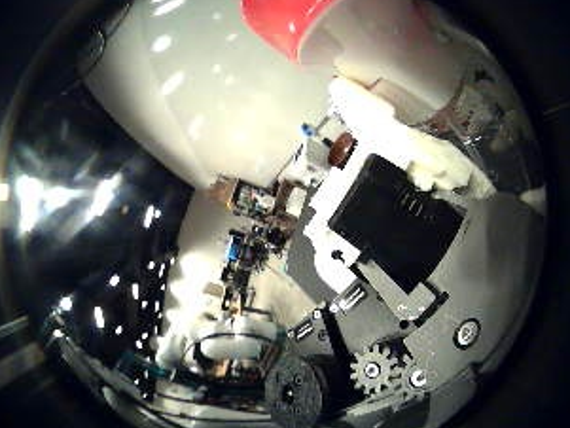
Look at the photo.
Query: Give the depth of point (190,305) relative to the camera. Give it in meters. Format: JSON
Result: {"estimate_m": 4.65}
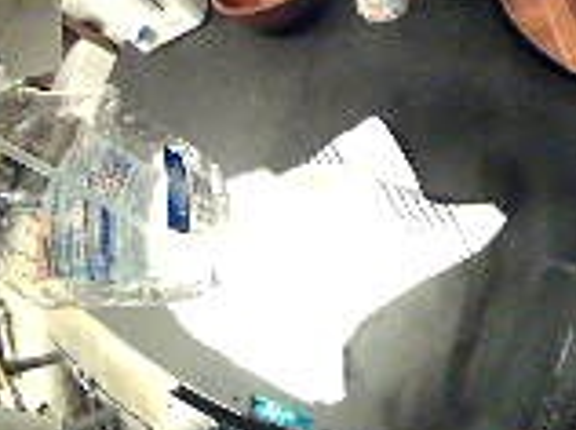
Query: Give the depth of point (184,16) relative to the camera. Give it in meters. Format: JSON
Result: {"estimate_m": 0.43}
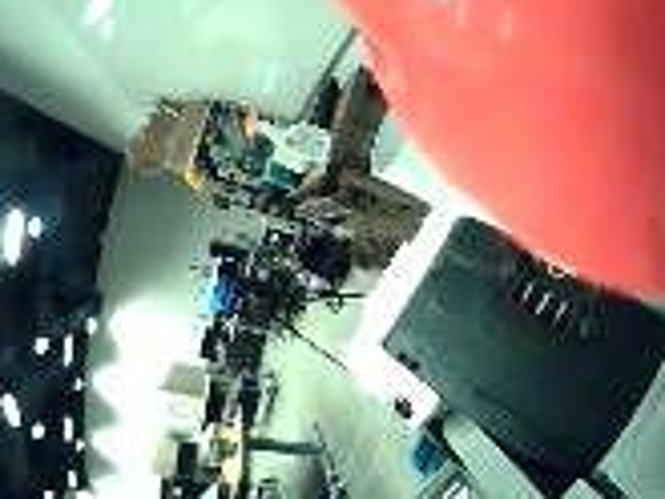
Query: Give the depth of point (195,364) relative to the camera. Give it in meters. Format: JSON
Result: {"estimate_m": 4.94}
